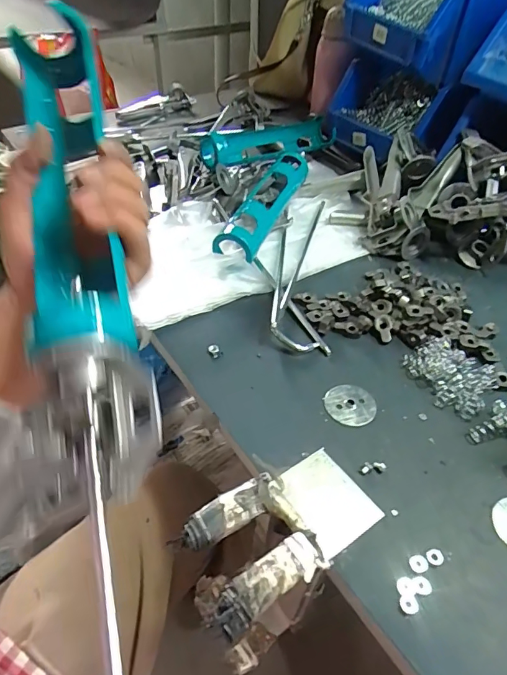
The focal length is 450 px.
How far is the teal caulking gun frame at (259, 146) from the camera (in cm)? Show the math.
Edges: (200, 153), (335, 132)
Actual span ≈ 22.2 cm
Apparent span = √((335 - 200)² + (153 - 132)²) = 137 px
Depth = focal length · actual span / apparent span = 450 · 22.2 / 137 = 72.9 cm
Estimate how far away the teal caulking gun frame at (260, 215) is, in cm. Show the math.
Edges: (285, 153), (220, 253)
Actual span ≈ 16.5 cm
Apparent span = √((285 - 220)² + (253 - 153)²) = 119 px
Depth = focal length · actual span / apparent span = 450 · 16.5 / 119 = 62.4 cm
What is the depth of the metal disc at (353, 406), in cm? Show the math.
Edges: (323, 405), (376, 405)
Actual span ≈ 5.0 cm
Apparent span = 376 - 323 = 53 px
Depth = focal length · actual span / apparent span = 450 · 5.0 / 53 = 42.5 cm
